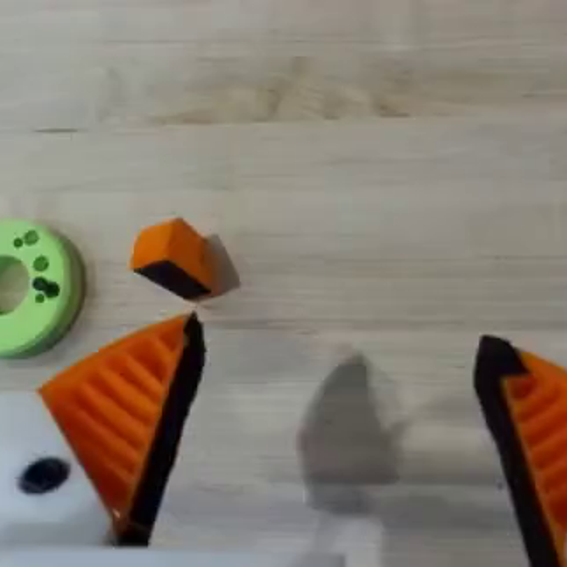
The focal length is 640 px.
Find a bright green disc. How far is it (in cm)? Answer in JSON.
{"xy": [0, 331], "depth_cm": 39.4}
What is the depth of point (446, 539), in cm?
36.0
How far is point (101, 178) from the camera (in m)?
0.426
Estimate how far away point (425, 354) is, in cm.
38.0
